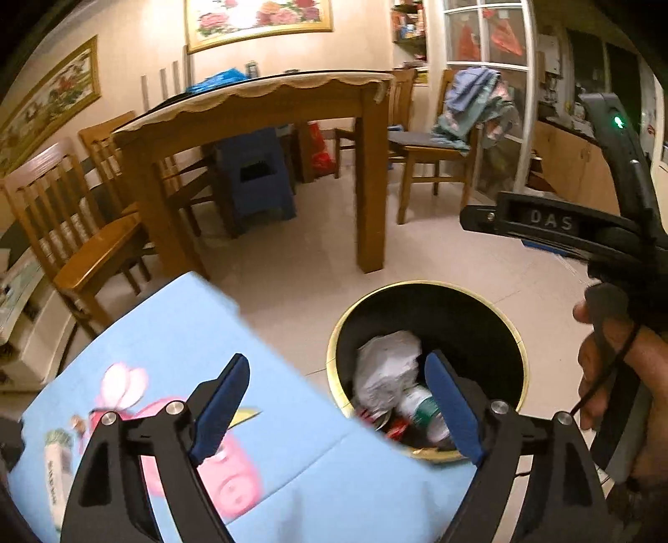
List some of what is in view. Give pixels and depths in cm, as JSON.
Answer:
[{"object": "light blue cartoon-printed table", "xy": [175, 326], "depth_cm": 27.9}, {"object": "bin", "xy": [338, 334], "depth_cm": 29.4}]

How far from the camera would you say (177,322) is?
0.282 meters

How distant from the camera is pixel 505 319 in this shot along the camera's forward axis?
0.939 feet

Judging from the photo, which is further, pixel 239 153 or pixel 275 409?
pixel 239 153

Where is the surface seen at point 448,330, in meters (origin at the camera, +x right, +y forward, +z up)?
(0.178, 0.373, -0.066)

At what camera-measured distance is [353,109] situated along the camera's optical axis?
61.2 cm

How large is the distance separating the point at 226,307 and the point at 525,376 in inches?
14.67

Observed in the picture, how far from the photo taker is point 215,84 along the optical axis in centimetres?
79.7

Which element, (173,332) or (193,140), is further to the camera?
(193,140)

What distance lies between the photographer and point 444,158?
1.083m

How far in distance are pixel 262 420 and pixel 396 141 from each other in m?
1.280

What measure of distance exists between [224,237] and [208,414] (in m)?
1.479

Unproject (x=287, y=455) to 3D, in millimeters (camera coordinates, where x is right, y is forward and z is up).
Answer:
(-38, 170, -133)

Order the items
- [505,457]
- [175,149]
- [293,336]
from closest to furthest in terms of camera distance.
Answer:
1. [505,457]
2. [175,149]
3. [293,336]

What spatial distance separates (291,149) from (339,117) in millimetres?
1309

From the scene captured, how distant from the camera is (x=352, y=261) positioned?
3.675ft

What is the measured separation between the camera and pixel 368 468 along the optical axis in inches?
6.24

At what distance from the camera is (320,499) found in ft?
0.460
